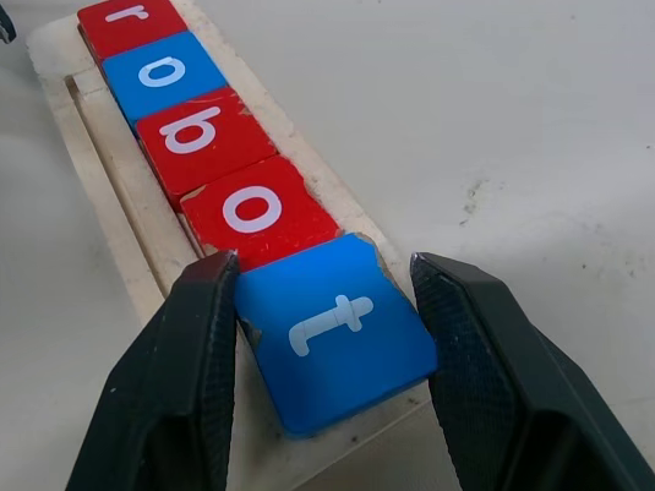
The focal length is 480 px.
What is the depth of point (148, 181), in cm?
13.1
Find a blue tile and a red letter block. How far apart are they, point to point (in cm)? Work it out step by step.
Blue tile: at (152, 77), depth ≈ 14.7 cm
Red letter block: at (208, 137), depth ≈ 13.1 cm
Offset across the image ≈ 2.9 cm
Depth offset = 14.7 - 13.1 = 1.6 cm
Straight-line distance = sqrt(offset across the image^2 + depth offset^2) = sqrt(2.9^2 + 1.6^2) = 3.3 cm
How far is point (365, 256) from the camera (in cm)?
10.7
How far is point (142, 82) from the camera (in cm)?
14.6
